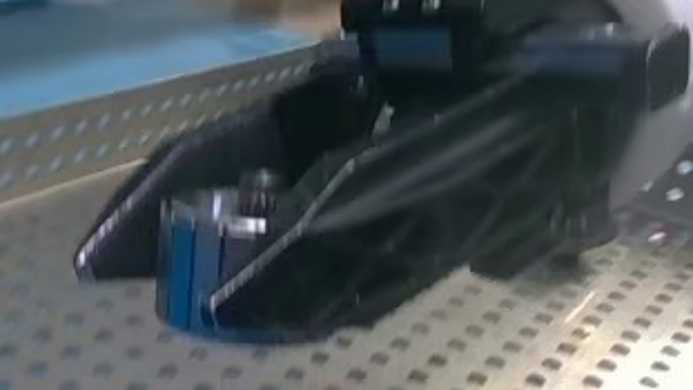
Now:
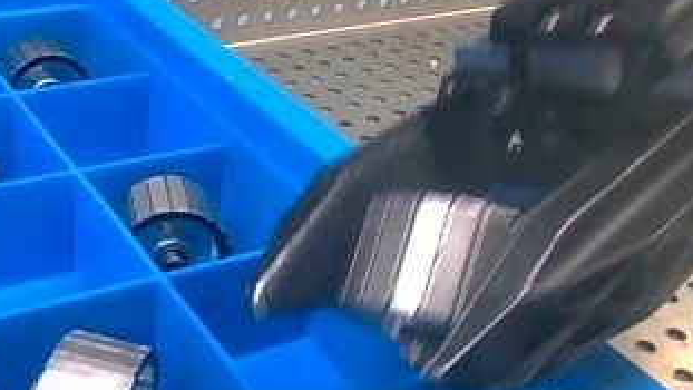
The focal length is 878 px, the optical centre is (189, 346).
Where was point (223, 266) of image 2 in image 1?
out of view
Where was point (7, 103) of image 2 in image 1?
out of view
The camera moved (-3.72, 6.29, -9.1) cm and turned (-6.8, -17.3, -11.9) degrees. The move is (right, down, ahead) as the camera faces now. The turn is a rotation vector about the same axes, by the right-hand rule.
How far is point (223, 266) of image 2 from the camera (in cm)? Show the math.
In image 1: out of view, so can't triangulate
Depth by eye ≈ 22.6 cm
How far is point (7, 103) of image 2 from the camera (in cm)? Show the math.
In image 1: out of view, so can't triangulate
Depth by eye ≈ 28.7 cm
